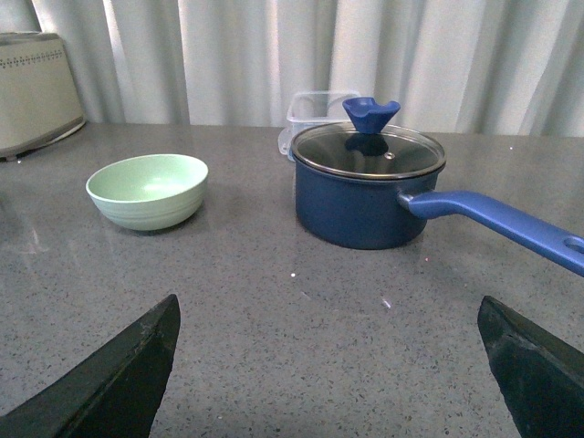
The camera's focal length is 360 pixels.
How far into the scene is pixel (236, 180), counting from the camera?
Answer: about 21.5 inches
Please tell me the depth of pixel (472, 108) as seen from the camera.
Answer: about 29.4 inches
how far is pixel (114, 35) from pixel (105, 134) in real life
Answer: about 7.7 inches
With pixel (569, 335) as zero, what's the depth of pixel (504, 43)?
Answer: about 16.1 inches
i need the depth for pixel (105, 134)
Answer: about 29.4 inches
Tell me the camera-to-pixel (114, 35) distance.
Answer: about 28.1 inches
